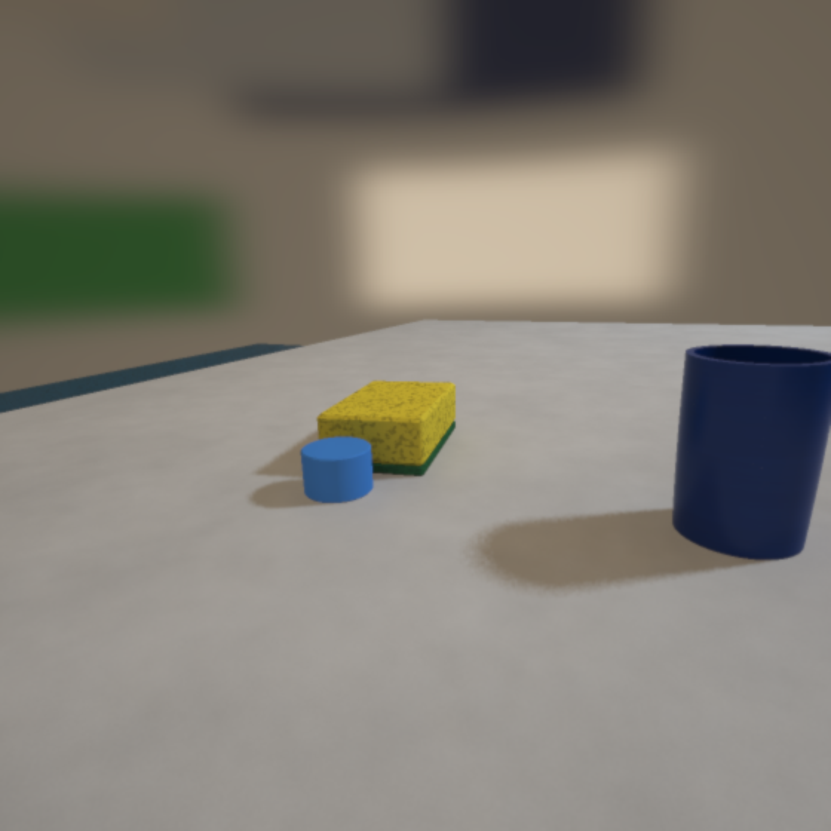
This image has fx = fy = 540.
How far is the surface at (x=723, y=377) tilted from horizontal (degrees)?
90
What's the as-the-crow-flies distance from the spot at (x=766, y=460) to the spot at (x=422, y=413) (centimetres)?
16.7
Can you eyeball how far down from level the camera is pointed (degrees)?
15
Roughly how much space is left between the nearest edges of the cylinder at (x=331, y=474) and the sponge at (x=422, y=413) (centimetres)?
0.7
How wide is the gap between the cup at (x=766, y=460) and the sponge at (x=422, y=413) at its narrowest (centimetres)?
12.6
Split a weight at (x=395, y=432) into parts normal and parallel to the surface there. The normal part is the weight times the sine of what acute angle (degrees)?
0
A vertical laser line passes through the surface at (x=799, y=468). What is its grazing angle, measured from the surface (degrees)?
1
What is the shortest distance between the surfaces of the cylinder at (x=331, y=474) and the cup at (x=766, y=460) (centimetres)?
14.5
